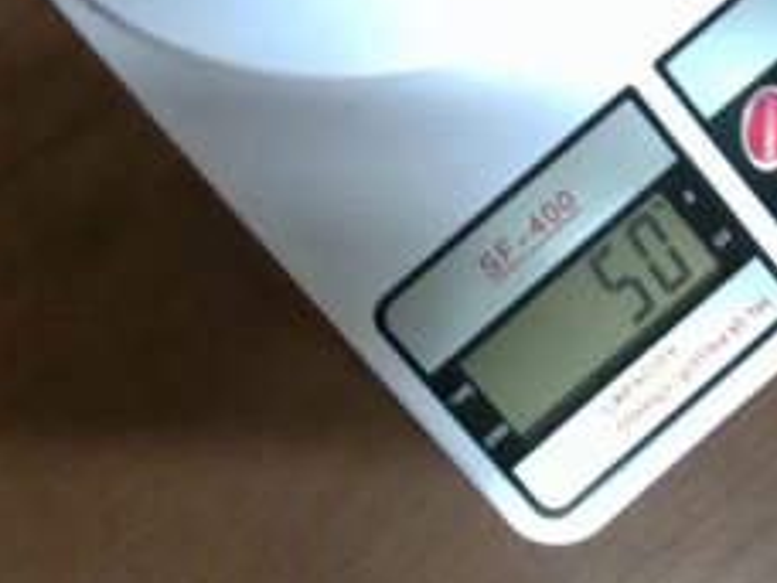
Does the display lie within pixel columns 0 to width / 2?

No

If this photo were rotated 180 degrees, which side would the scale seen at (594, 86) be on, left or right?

Left

